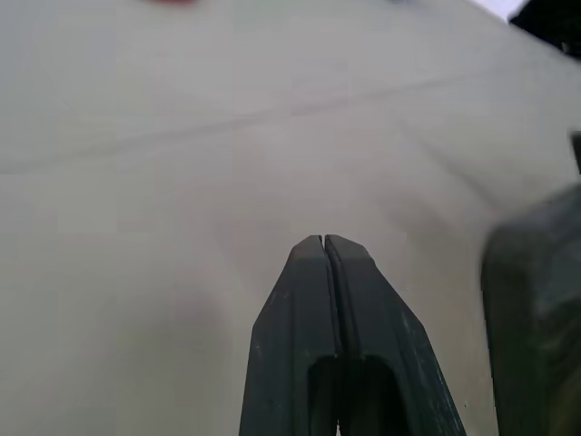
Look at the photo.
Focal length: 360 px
Prompt: What distance separates the surface at (319, 321) from the camera? I need it in m.
Response: Around 0.062 meters

Prompt: How far is the surface at (331, 286) from me, looking through this camera? I need it in m.
Response: Around 0.070 meters

Prompt: Give me the direct distance from the surface at (320, 269) to the surface at (355, 329). I need it in m.
Response: Around 0.015 meters

Prompt: Give me the depth of the surface at (352, 334). I need it in m.
Response: Around 0.062 meters

